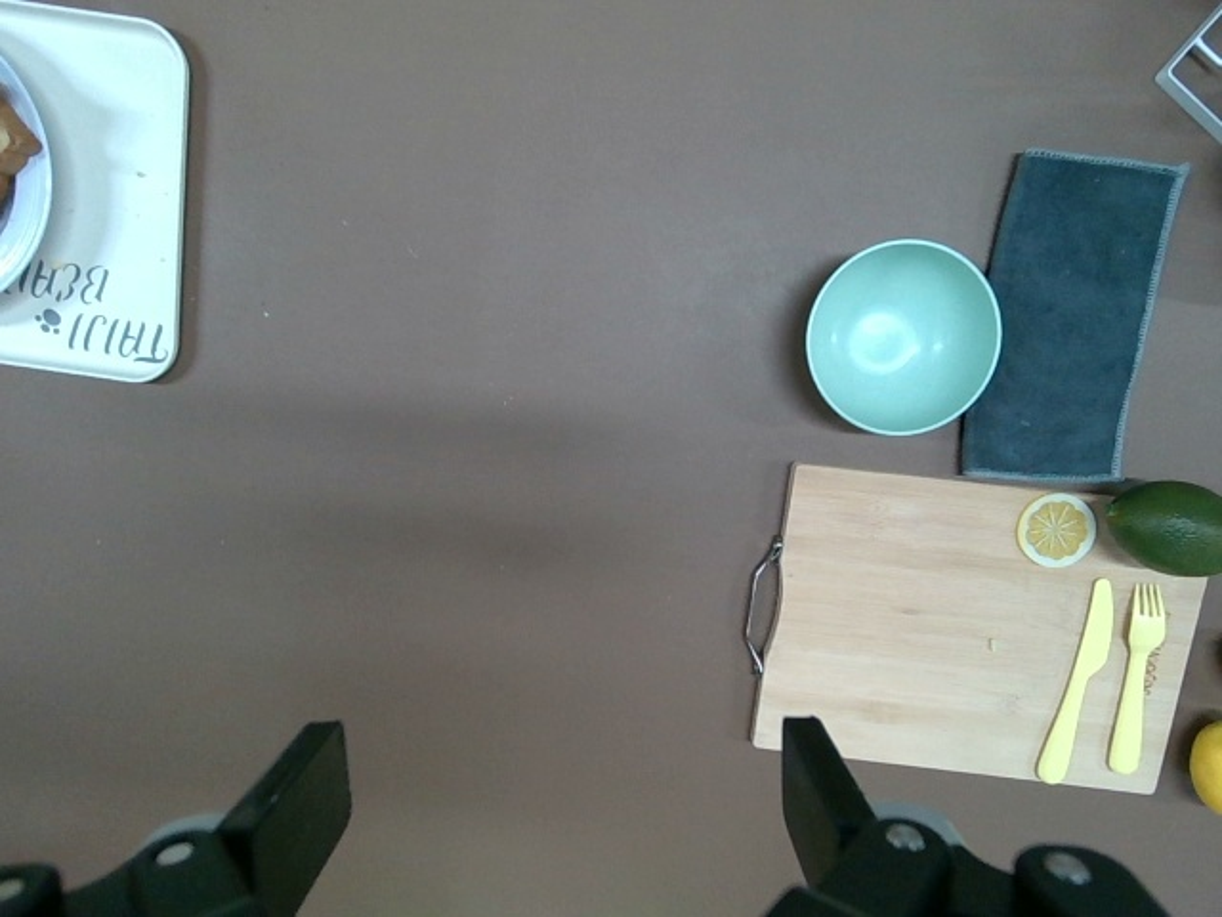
Q1. Is the green bowl small enough across to fit a 6 cm opening?
A1. No.

Q2. how far apart the green bowl near [905, 319] and the tray near [923, 639]
Report lengths in cm. No need to be exact.
A2. 25 cm

Q3. Need depth of the tray near [923, 639] from the camera. Report lengths in cm. No need to be exact.
A3. That's 58 cm.

